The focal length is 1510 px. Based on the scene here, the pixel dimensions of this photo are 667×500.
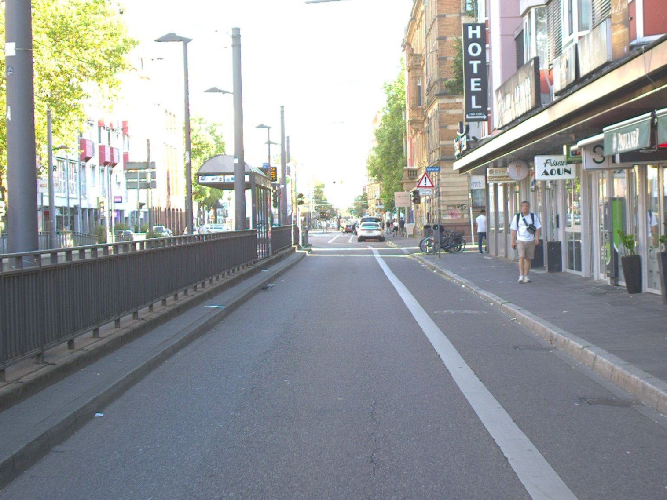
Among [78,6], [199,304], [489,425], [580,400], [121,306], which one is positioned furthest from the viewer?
[78,6]

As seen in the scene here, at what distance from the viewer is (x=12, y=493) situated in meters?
8.33

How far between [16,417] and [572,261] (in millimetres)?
27050

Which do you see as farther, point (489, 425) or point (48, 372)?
point (48, 372)

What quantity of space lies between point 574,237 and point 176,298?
1669 cm

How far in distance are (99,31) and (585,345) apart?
60400mm

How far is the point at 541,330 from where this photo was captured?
65.2 ft

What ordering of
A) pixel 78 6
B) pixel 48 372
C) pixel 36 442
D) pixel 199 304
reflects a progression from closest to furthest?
1. pixel 36 442
2. pixel 48 372
3. pixel 199 304
4. pixel 78 6

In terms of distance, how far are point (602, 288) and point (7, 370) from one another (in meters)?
16.5

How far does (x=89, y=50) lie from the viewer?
246 feet

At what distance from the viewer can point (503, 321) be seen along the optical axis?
21653 millimetres

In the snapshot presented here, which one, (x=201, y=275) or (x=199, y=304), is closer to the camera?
(x=199, y=304)

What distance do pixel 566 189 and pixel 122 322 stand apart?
22.1 meters

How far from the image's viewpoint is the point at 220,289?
26016mm

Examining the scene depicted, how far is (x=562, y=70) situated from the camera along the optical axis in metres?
32.0

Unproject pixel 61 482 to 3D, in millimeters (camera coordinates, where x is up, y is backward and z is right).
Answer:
(-1327, -8682, -1560)

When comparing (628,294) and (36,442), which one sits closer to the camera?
(36,442)

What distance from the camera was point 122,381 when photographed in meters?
12.6

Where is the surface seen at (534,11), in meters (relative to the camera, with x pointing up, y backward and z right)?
(6.75, -42.86, 5.73)

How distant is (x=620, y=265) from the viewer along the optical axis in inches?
1178

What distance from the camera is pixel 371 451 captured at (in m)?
9.87

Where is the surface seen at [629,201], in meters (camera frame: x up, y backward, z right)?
(0.93, -28.76, 5.67)

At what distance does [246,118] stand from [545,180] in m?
8.06
